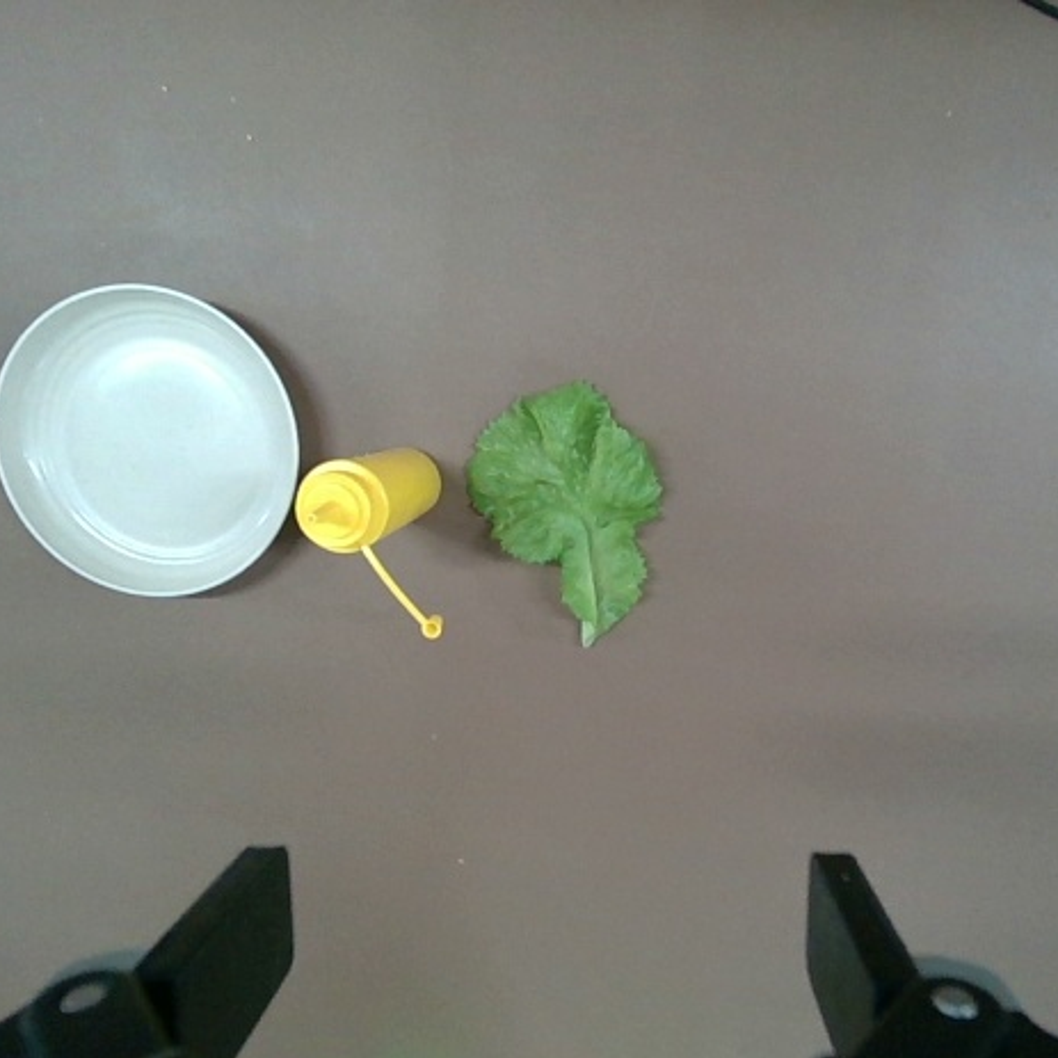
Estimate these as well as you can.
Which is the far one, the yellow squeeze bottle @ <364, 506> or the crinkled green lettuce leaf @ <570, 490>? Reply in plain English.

When the yellow squeeze bottle @ <364, 506> and the crinkled green lettuce leaf @ <570, 490> are compared by camera distance, the farther is the crinkled green lettuce leaf.

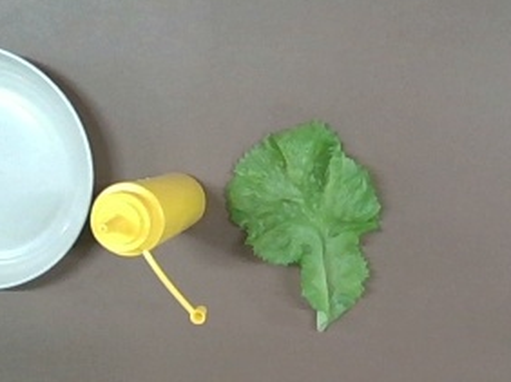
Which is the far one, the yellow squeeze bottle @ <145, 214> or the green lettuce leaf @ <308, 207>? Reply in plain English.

When the yellow squeeze bottle @ <145, 214> and the green lettuce leaf @ <308, 207> are compared by camera distance, the farther is the green lettuce leaf.

